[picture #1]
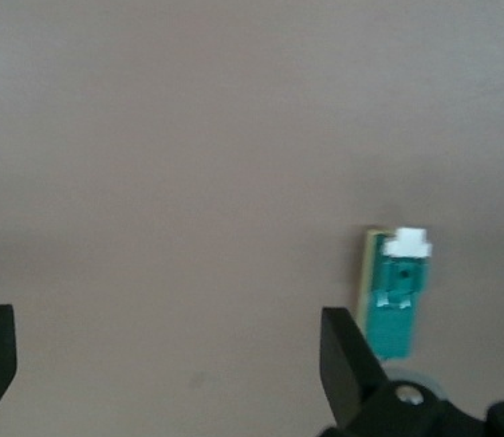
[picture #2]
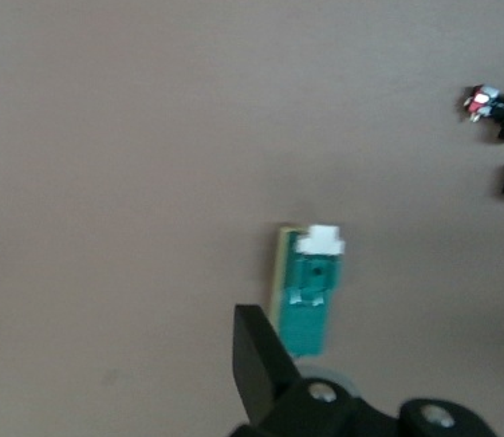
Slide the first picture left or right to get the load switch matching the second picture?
left
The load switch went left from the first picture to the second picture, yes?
yes
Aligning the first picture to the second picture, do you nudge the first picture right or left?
left
